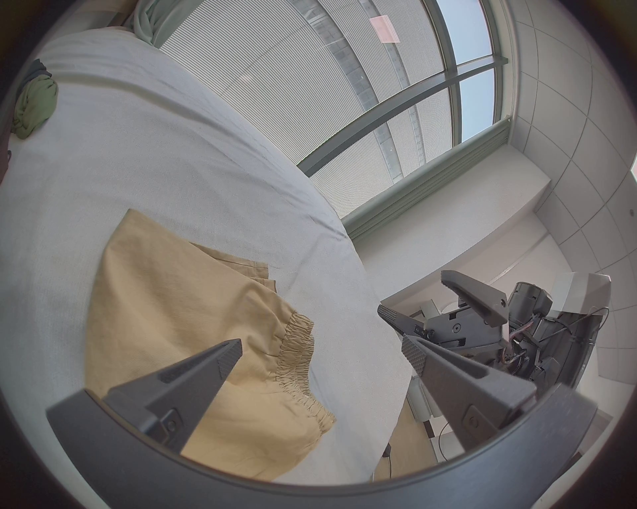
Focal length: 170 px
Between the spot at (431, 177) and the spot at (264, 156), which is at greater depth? The spot at (431, 177), it's more distant.
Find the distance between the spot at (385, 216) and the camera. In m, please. I'd say 1.8 meters.
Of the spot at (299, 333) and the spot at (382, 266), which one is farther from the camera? The spot at (382, 266) lies farther out.
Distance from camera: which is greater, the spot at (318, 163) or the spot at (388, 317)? The spot at (318, 163) is more distant.
